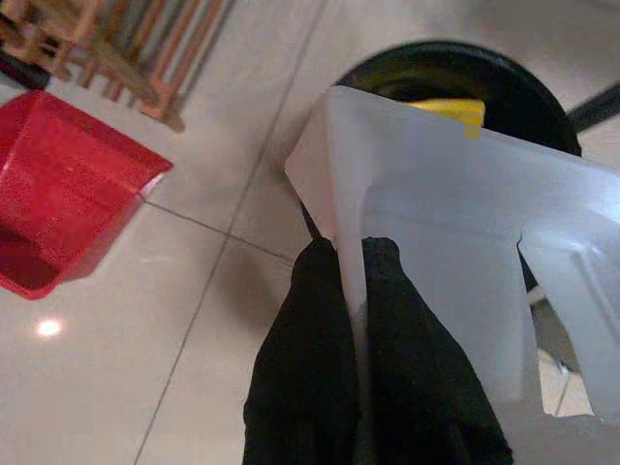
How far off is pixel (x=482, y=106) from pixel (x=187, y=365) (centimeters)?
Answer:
Approx. 54.3 cm
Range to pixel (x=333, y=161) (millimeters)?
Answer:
Approx. 94 mm
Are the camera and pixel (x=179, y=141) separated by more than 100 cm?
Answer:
No
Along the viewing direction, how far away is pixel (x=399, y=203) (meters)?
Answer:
Approx. 0.146 m
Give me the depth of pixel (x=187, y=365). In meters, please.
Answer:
Approx. 0.609 m
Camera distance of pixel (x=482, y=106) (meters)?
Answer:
Approx. 0.430 m
